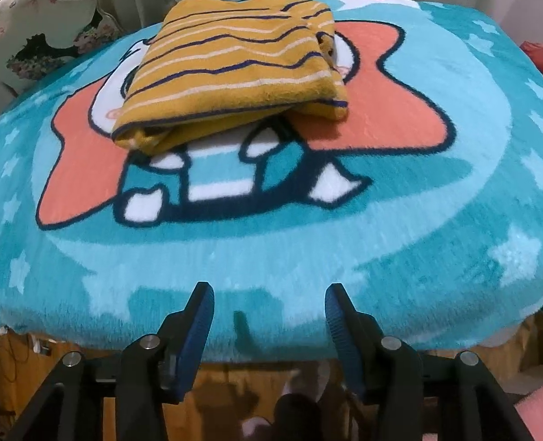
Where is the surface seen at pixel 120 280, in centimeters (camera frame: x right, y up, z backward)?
(-11.5, -4.6, -18.6)

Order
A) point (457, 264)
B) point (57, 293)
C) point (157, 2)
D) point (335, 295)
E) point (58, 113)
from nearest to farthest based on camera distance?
point (335, 295) < point (457, 264) < point (57, 293) < point (58, 113) < point (157, 2)

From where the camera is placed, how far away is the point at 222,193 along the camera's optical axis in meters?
0.206

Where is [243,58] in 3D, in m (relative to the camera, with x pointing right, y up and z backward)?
(-0.022, 0.129, -0.193)

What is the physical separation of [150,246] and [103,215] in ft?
0.220

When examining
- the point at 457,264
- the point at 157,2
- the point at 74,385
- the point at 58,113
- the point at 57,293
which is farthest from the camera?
the point at 157,2

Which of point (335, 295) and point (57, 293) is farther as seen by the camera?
point (57, 293)

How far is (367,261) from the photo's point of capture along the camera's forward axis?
0.170 meters

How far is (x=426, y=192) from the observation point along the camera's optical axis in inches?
7.19

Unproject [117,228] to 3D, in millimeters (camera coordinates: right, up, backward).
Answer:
(-130, -7, -207)

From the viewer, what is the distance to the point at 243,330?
166mm

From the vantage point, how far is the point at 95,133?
269mm

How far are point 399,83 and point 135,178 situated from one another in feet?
0.894

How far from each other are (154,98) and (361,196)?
181 mm

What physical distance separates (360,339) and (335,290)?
3.3 cm

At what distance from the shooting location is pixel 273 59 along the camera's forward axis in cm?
19.0

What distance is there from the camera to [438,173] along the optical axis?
18.7 centimetres

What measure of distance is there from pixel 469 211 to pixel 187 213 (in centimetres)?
21.5

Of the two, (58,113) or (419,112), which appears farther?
(58,113)

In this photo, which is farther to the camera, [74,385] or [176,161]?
[176,161]

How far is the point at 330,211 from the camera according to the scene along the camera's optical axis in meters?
0.188

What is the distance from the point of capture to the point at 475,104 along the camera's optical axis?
0.210 m

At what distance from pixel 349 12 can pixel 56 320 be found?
20.62 inches
